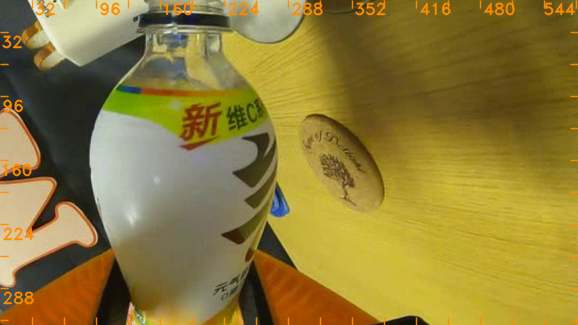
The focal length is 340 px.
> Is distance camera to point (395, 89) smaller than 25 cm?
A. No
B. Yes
B
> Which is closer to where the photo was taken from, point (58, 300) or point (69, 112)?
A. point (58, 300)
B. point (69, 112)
A
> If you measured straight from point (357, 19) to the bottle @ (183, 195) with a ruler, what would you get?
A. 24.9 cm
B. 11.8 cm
B
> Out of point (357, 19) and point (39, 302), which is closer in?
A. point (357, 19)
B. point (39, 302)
B
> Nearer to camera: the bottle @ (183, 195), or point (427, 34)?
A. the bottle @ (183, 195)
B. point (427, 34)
A
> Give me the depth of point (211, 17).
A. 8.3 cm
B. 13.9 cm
A
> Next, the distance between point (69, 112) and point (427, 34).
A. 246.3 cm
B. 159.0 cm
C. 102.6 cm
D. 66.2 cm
D
